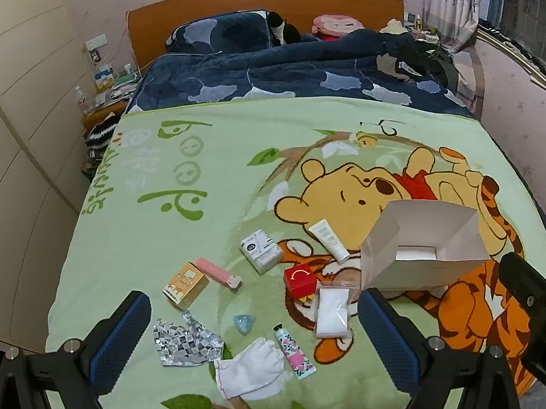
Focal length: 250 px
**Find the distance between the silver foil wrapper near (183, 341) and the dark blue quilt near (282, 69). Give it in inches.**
Roughly 44.6 in.

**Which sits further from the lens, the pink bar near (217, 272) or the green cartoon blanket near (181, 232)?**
The green cartoon blanket is the more distant one.

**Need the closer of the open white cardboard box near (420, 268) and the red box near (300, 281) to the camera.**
The open white cardboard box is closer to the camera.

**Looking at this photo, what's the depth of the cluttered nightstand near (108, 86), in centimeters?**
About 135.8 cm.

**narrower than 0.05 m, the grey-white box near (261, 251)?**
no

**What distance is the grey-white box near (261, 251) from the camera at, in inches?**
Maybe 19.3 in.

